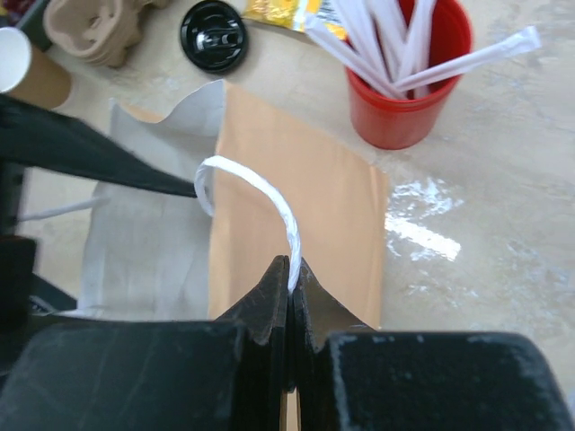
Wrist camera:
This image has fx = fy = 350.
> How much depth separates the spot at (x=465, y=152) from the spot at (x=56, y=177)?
11.4 cm
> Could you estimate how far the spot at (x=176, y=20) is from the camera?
51.3 cm
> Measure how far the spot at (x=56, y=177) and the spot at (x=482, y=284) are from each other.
61.3 cm
